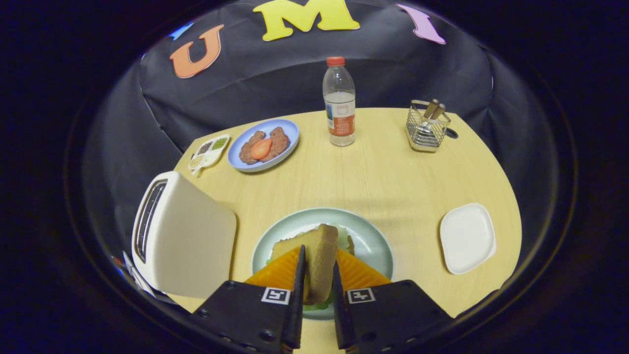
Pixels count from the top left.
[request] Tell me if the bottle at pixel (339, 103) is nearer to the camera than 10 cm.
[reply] No
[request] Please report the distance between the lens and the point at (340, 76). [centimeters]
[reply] 22.3 cm
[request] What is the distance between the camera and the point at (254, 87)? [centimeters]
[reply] 48.8 cm
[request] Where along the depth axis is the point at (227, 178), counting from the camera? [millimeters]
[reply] 355 mm
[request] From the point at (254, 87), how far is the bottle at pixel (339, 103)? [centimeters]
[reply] 44.9 cm
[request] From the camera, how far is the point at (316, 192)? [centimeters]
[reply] 29.6 cm
